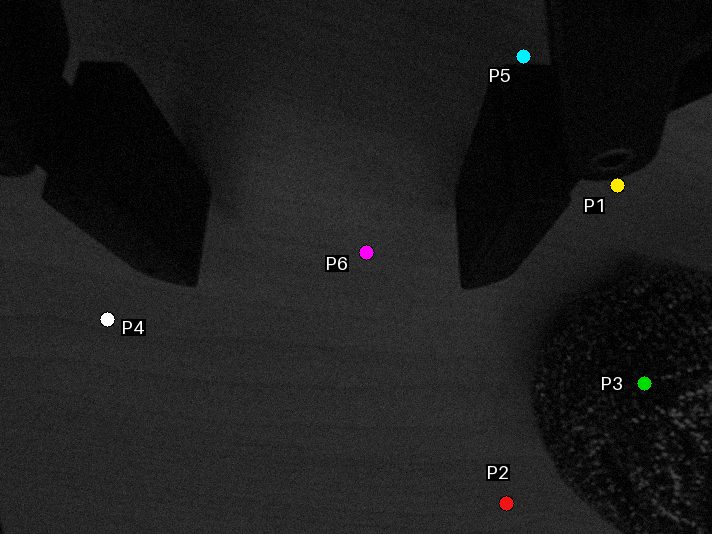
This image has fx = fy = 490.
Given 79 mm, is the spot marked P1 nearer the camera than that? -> no
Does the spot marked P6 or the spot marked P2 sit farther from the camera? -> spot marked P2
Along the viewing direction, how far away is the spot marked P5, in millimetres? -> 93
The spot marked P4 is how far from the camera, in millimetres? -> 127
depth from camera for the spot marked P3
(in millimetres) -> 89
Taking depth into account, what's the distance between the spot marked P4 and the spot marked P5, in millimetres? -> 116
